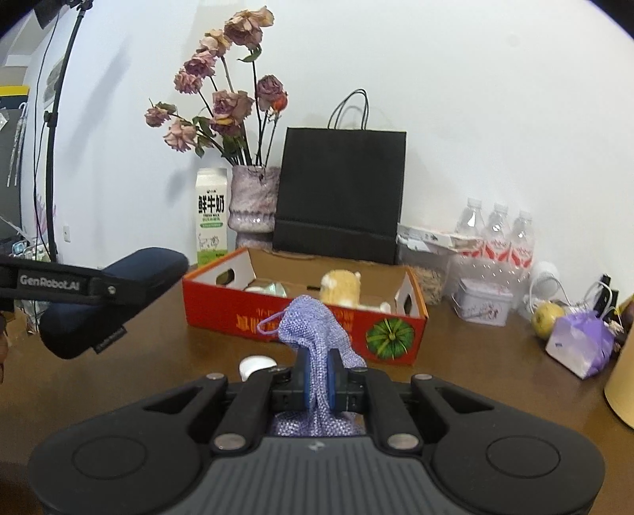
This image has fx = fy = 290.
Q1. How far would I have to move to get from the point at 142,319 to the point at 203,71 in a straight line, in inches?
A1. 18.4

Q2. Let me know the depth of the point at 424,475. Answer in inches.
A2. 1.7

Q3. How far is the point at 203,71 from me, looking through this camera, in inches?
A3. 16.7

Q4. camera to the point at 142,319 distance pls
Answer in inches.
A4. 15.8

Q5. Could you check which is nearer to the camera, the point at 289,288 or the point at 201,110?
A5. point at 289,288

Q6. which one closer to camera, the point at 548,393 or the point at 462,345?
A6. point at 548,393

